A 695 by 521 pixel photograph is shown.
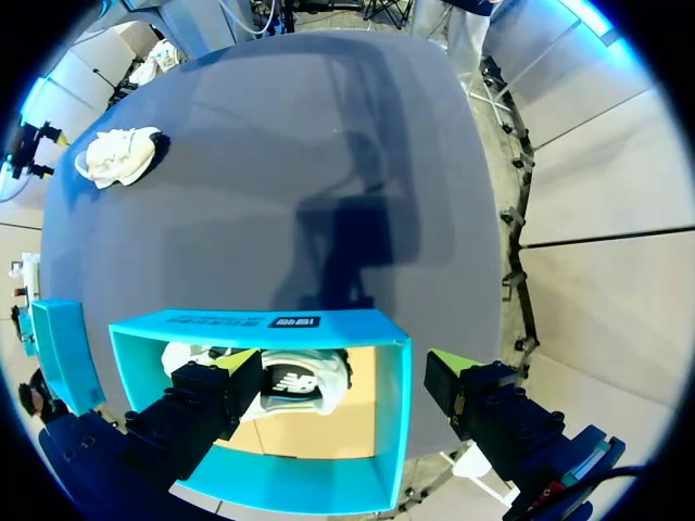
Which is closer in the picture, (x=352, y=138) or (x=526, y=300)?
(x=352, y=138)

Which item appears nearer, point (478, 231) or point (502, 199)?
point (478, 231)

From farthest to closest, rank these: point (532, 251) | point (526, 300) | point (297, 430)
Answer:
1. point (526, 300)
2. point (532, 251)
3. point (297, 430)

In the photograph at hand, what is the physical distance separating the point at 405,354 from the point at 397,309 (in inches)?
5.75

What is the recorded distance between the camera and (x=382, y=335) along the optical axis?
0.644 feet

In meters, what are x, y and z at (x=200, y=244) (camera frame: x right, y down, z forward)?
(-0.235, -0.034, 0.317)

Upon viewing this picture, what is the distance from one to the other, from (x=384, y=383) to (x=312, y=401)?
3.76 inches

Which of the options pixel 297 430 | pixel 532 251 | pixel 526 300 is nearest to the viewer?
pixel 297 430

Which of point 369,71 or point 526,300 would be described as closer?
point 369,71

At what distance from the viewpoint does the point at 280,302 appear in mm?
323

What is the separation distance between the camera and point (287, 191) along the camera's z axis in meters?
0.326

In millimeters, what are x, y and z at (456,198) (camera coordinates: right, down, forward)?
(185, -113, 341)

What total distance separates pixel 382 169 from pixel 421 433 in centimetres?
47.3

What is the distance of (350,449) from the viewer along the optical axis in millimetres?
317

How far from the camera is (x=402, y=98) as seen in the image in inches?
13.34

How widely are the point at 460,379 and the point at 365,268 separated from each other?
10.26 inches

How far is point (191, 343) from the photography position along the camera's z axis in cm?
17.8

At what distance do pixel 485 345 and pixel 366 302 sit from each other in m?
0.241

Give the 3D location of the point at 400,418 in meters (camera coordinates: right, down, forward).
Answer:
(0.056, 0.157, 0.195)

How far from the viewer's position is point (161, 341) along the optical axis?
0.910 ft

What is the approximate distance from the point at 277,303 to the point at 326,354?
11.9cm

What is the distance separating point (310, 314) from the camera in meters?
0.297

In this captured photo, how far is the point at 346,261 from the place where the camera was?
329 mm
